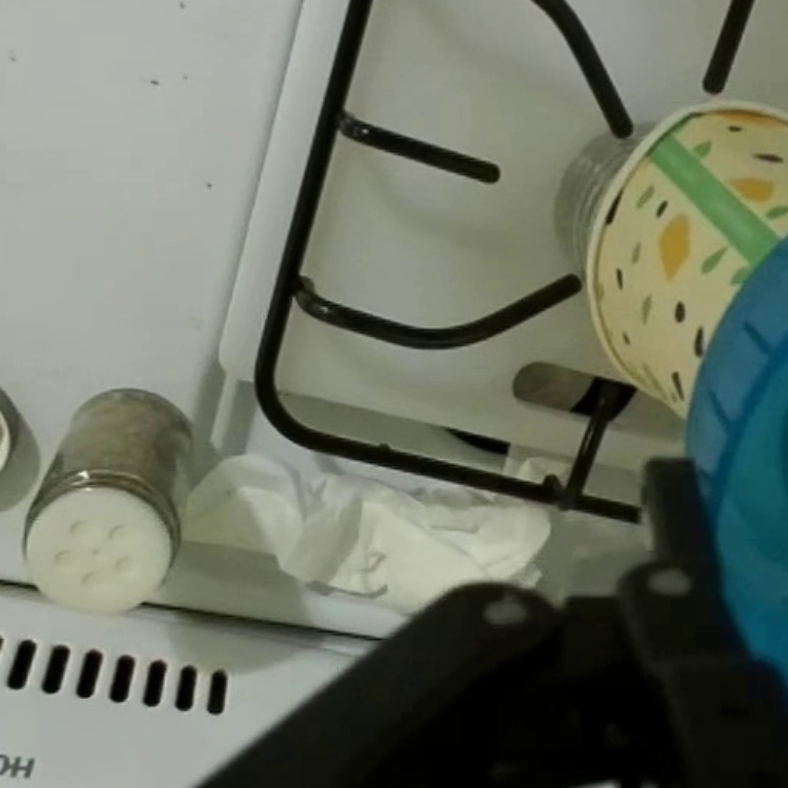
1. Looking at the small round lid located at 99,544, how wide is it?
approx. 0.04 metres
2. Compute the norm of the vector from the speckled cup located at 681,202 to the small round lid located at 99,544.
approx. 0.19 metres
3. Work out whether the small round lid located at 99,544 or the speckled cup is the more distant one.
the small round lid
